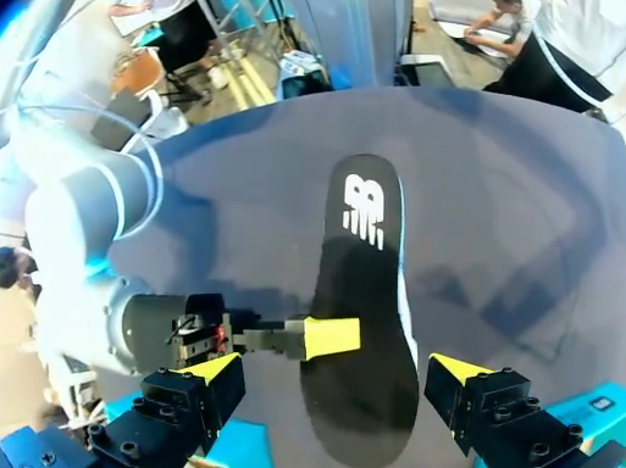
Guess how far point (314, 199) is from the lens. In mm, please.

about 431mm

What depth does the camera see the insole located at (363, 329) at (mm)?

about 165mm

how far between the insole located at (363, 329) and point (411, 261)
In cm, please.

about 24.0cm

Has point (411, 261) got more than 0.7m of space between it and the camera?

no

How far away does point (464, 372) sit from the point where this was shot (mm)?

about 67mm

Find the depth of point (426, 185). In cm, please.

about 38.9cm

